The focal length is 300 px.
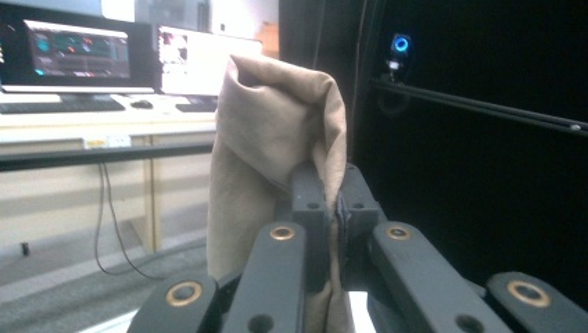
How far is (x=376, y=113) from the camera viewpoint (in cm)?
160.2

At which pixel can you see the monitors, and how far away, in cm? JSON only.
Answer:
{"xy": [76, 53], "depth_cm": 135.9}

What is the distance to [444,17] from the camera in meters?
1.266

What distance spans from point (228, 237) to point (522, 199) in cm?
132.3

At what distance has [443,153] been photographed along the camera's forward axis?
4.396ft

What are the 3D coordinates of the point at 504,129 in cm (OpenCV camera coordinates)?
(79.5, -13.9, 113.5)

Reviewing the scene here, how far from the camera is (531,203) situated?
1100mm

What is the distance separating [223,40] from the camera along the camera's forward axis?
68.14 inches

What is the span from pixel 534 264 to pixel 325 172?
1.398m

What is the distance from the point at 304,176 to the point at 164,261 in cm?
168.4

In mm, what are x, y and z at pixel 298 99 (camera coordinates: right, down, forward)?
(1, -22, 100)

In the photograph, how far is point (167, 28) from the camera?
1539 mm

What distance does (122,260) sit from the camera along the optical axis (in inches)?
59.24

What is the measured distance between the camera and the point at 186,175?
157.7 centimetres

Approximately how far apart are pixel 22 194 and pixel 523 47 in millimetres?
1930

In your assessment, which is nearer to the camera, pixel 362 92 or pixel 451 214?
pixel 451 214

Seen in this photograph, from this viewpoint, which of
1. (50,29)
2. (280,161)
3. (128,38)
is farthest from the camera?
(128,38)

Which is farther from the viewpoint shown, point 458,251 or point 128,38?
point 128,38

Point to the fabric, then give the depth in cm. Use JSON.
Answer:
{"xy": [278, 139], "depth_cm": 10.4}
